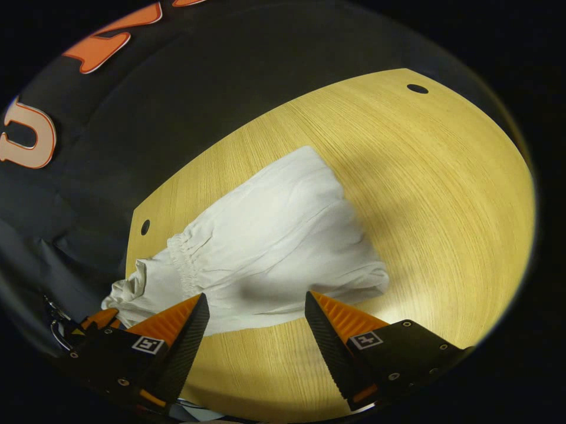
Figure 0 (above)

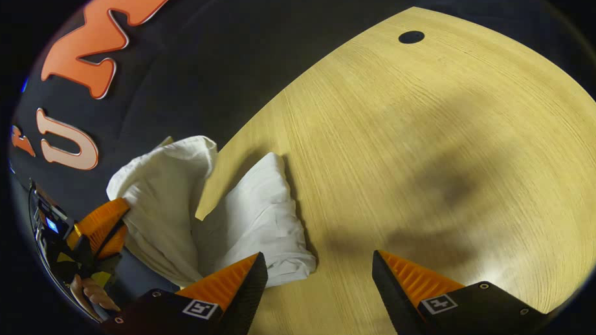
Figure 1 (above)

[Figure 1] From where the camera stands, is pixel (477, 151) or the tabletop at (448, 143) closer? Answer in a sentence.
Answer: That's pixel (477, 151).
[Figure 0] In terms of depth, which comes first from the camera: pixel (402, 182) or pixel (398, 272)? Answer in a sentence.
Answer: It's pixel (398, 272).
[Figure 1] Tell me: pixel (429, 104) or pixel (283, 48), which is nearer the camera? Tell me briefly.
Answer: Should be pixel (429, 104).
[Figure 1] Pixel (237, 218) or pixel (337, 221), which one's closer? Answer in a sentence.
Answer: I'd say pixel (337, 221).
